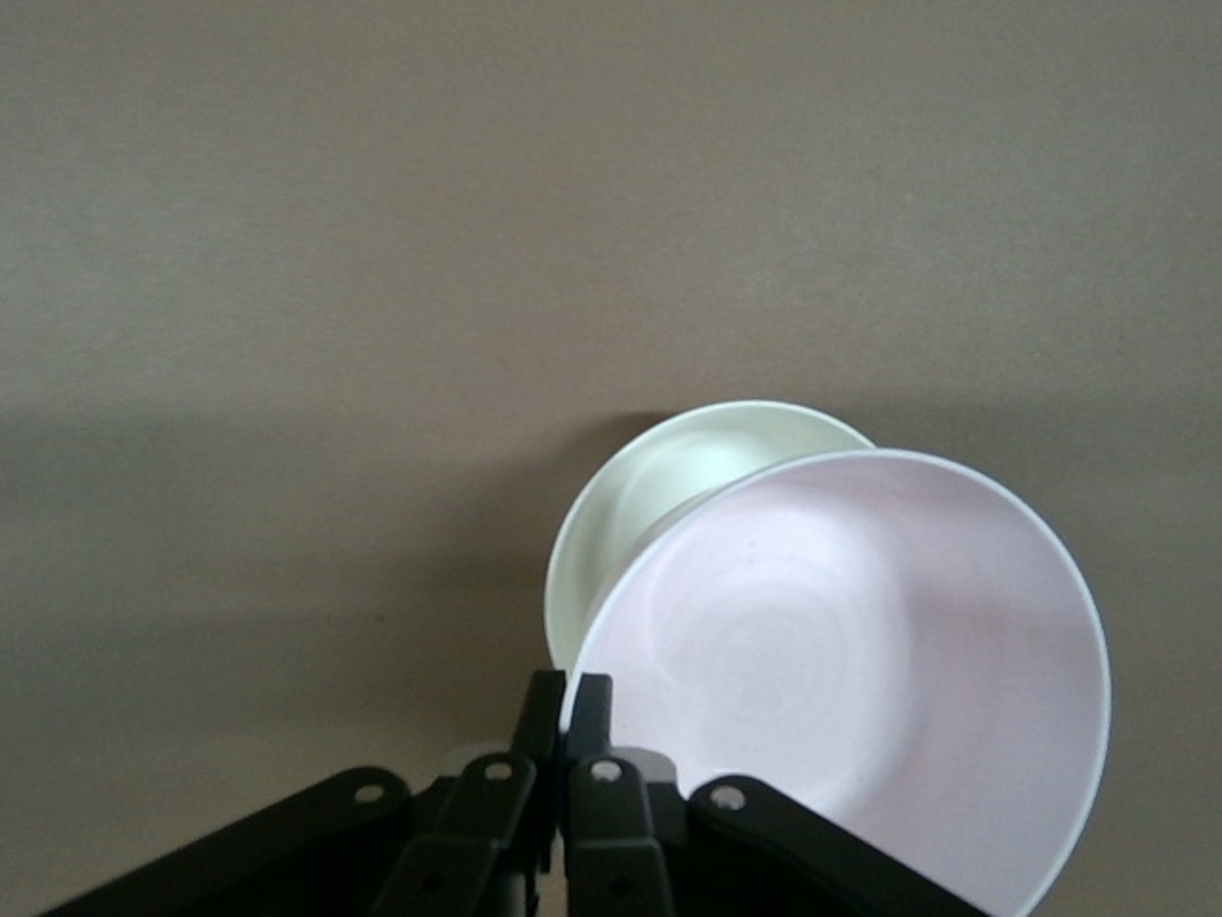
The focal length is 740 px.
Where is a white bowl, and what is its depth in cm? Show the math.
Pixel: (669, 488)
Edges: (545, 600), (802, 407)
Size in pixels = sqrt((802 - 545)^2 + (600 - 407)^2) = 321 px
Physical size: about 10.2 cm
Distance = focal length * physical size / size in pixels = 740 * 10.2 / 321 = 23.5 cm
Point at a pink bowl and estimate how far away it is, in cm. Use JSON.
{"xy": [860, 669], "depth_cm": 17.5}
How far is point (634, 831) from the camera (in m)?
0.100
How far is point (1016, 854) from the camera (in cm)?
14.7
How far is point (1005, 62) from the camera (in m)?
0.251
